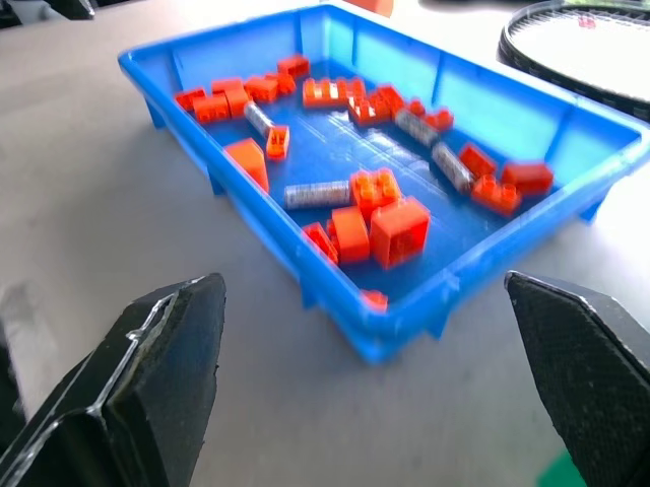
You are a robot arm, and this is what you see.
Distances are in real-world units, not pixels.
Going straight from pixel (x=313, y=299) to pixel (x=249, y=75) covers 27.2 centimetres.
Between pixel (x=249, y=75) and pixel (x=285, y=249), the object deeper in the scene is pixel (x=249, y=75).
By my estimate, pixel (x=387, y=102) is 35.1 centimetres from the camera.
